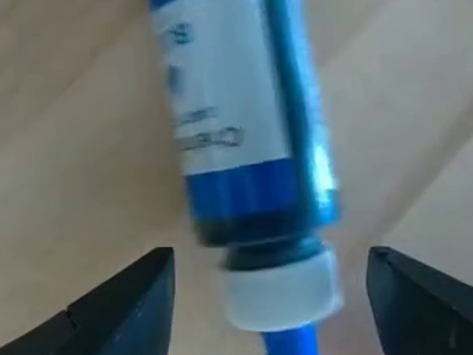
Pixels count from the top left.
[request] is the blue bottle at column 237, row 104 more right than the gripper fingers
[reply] No.
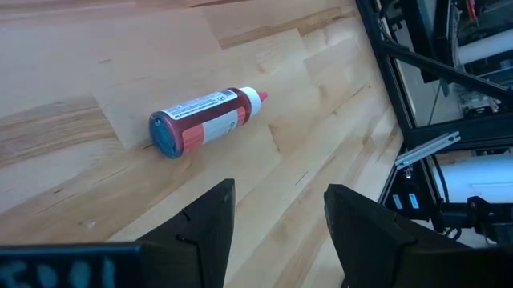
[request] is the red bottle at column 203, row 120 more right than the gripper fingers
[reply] No.
